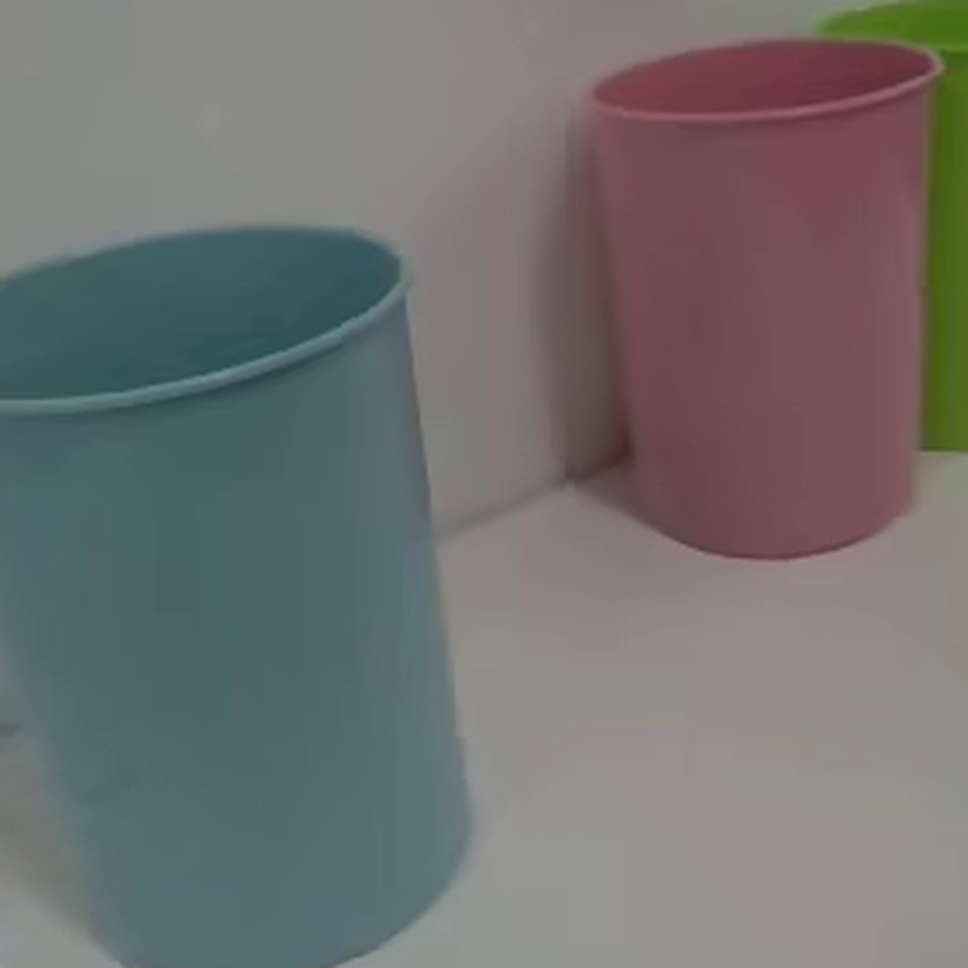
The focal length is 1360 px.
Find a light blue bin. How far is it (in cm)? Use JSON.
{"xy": [204, 604], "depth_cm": 39.5}
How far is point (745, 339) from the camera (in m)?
0.630
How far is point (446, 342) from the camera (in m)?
0.695
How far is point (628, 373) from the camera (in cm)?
69.4
